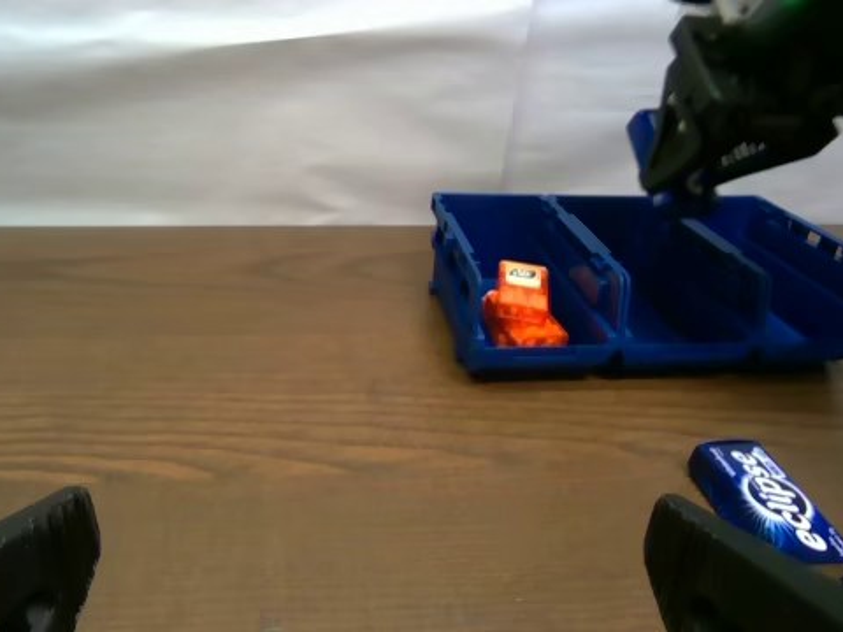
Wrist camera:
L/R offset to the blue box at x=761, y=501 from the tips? Estimate: 19.2 centimeters right.
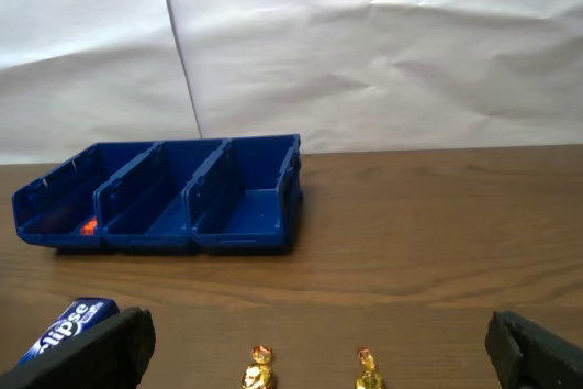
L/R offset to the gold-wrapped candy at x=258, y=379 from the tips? Estimate: 4.7 centimeters left.
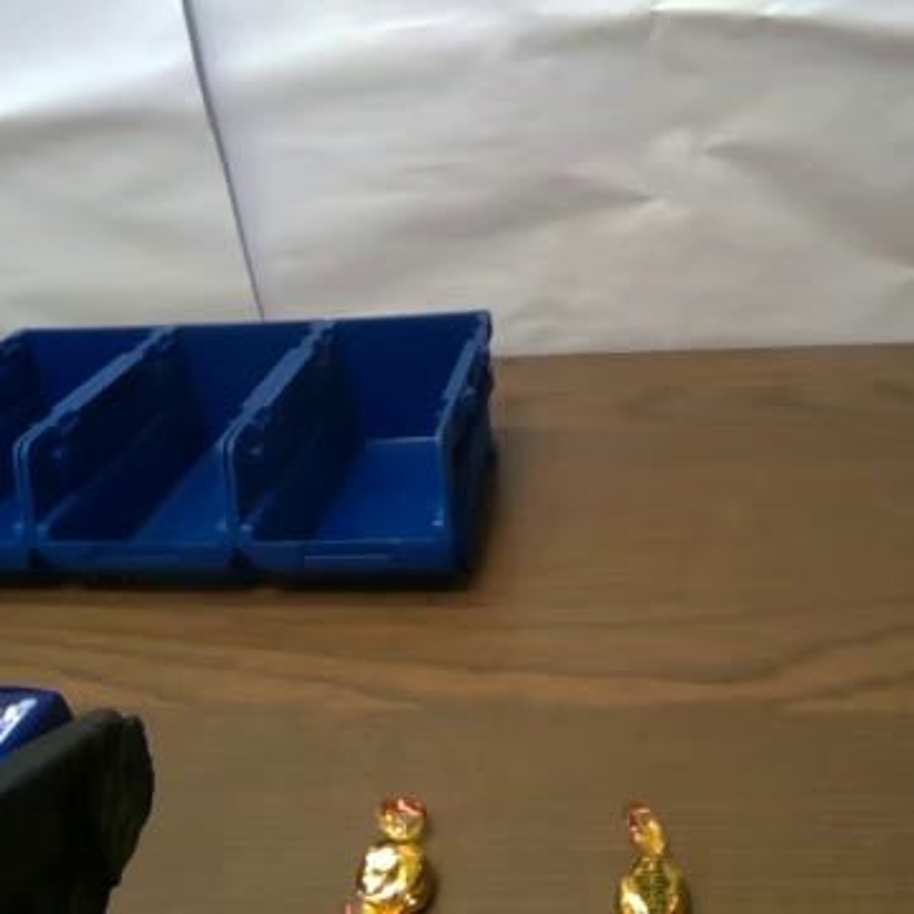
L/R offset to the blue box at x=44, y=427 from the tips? Estimate: 23.1 centimeters left.
